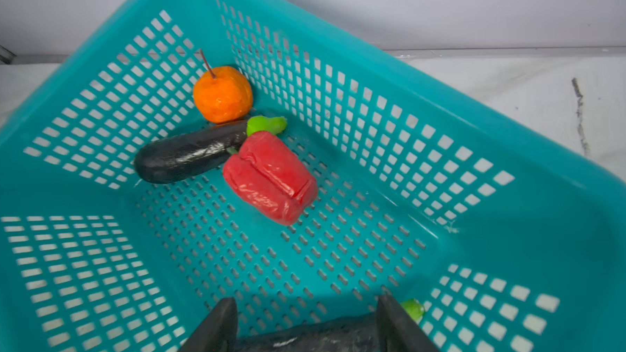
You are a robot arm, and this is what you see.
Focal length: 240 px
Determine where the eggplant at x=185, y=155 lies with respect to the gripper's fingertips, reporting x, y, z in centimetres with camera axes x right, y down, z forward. (-11.3, -6.7, 13.3)
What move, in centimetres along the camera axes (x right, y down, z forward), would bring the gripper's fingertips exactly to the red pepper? (-2.7, -5.0, 8.8)
